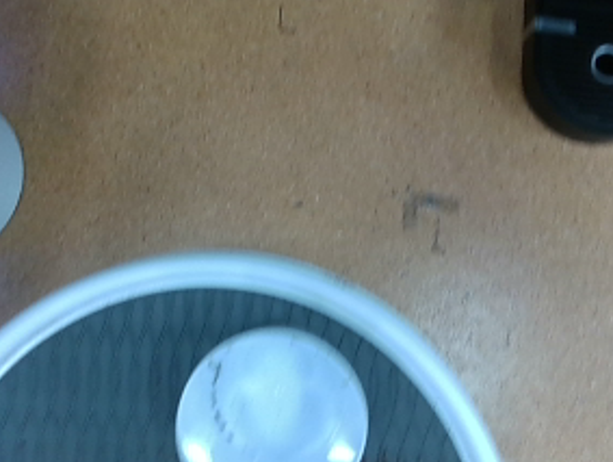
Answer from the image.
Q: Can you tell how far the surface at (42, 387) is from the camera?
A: 33.2 cm.
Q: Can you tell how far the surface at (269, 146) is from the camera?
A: 53.0 cm.
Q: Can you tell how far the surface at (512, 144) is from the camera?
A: 53.4 cm.
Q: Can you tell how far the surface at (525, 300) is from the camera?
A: 51.8 cm.
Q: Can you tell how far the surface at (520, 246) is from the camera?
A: 52.3 cm.
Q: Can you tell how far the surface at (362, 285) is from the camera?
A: 51.7 cm.
